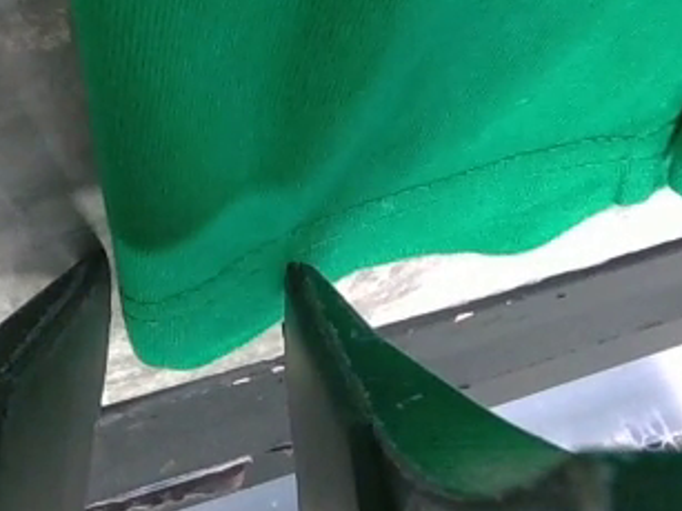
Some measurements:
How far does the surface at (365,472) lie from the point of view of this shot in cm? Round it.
~7 cm

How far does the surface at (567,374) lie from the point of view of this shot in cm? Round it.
~35 cm

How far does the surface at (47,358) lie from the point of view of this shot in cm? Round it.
~10 cm

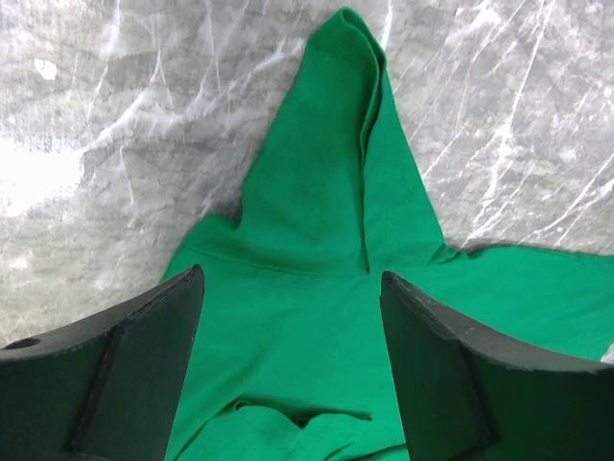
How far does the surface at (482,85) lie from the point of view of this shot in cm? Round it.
~23 cm

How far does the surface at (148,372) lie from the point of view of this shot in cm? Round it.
~10 cm

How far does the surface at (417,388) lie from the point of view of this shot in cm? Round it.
~10 cm

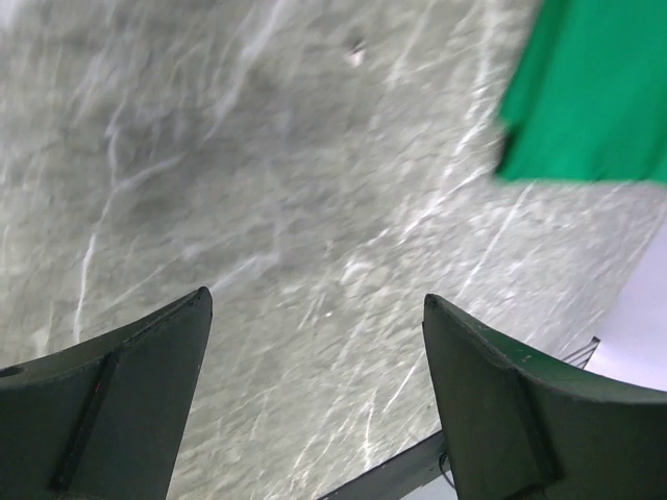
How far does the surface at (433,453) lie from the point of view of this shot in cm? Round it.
~54 cm

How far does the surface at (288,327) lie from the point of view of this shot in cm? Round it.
~26 cm

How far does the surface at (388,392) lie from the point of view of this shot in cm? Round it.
~38 cm

